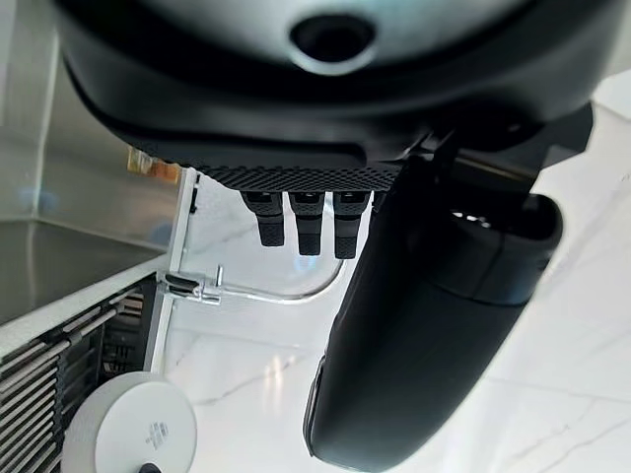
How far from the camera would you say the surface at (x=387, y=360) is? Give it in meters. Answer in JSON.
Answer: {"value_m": 0.071}
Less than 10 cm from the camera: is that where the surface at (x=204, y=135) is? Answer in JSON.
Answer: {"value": true}
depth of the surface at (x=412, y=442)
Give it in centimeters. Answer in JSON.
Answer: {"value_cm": 8.1}
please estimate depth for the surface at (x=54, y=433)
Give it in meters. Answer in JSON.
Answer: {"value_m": 0.339}
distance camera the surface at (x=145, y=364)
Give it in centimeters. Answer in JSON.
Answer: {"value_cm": 50.5}
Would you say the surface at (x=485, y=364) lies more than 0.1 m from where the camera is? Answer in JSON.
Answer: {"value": false}
